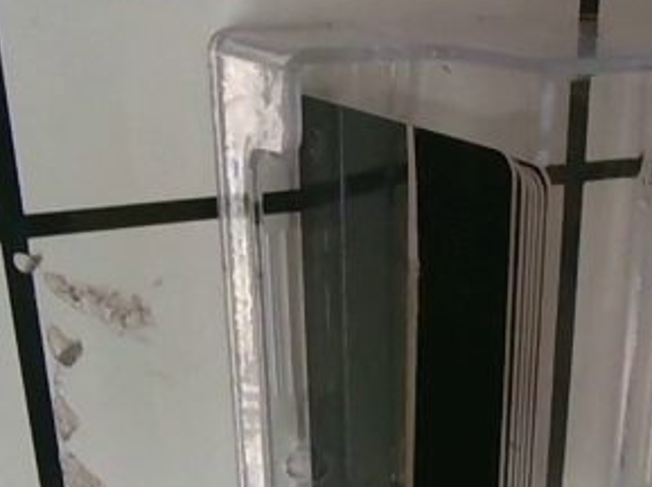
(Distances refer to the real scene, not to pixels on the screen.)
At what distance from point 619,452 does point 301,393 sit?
7.6 cm

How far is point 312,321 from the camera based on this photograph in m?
0.16

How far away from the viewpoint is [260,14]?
14.2 cm

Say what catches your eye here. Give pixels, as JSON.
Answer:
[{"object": "thin card", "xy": [402, 350]}]

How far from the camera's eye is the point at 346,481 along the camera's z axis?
0.17 meters

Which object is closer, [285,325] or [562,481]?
[285,325]

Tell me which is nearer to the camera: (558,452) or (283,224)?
(283,224)

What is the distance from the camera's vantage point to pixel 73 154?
14.1 centimetres

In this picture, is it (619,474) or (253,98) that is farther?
(619,474)

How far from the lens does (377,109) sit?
0.15 metres

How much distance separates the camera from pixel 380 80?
14.8cm

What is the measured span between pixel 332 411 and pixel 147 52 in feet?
0.23

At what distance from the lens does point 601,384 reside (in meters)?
0.18

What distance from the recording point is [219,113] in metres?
0.14

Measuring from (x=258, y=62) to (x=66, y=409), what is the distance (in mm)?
66

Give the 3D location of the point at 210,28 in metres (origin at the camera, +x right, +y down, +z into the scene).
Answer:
(-0.018, -0.033, 0.141)

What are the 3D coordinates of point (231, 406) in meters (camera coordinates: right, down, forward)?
(-0.017, 0.029, 0.162)
